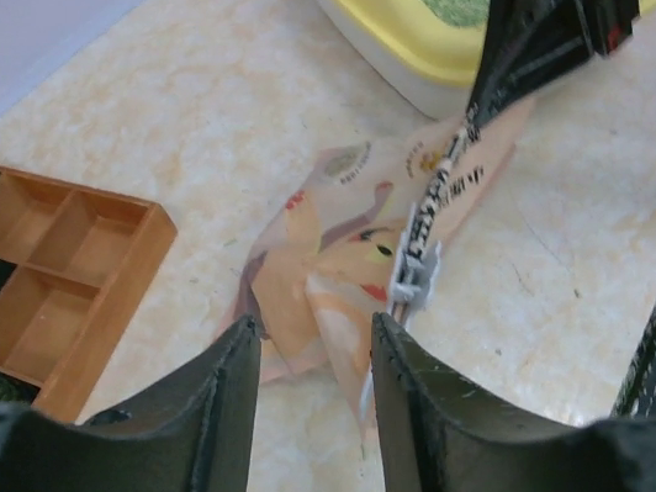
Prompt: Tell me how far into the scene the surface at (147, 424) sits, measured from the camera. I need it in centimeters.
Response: 6.6 centimeters

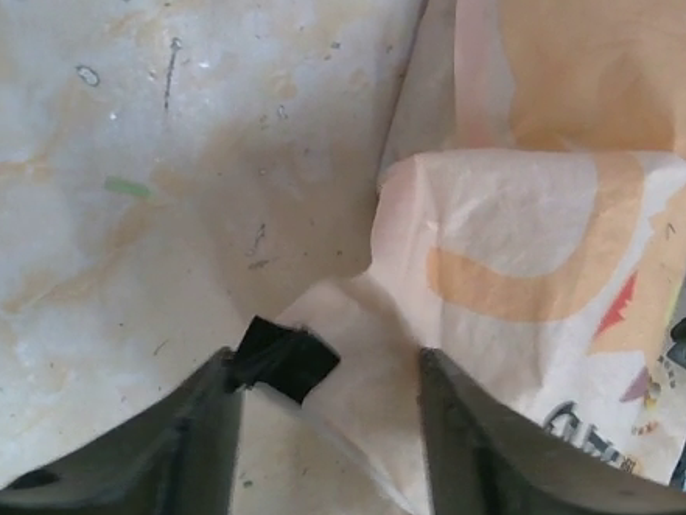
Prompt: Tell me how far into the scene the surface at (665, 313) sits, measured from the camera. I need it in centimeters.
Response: 18.6 centimeters

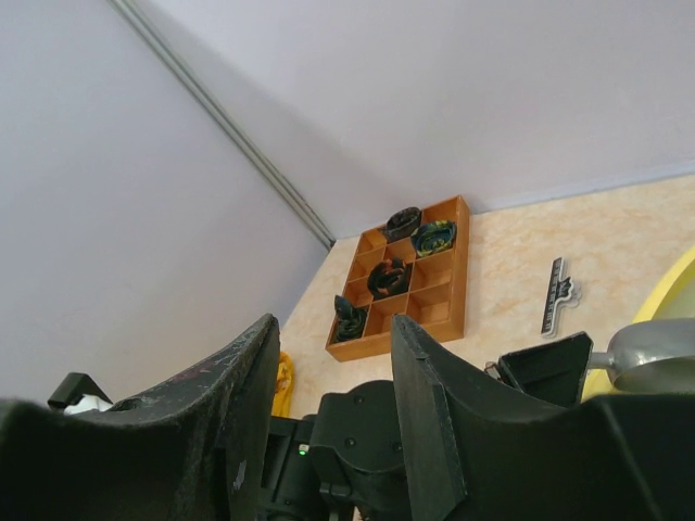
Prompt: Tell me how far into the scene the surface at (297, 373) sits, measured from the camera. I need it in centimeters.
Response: 89.1 centimeters

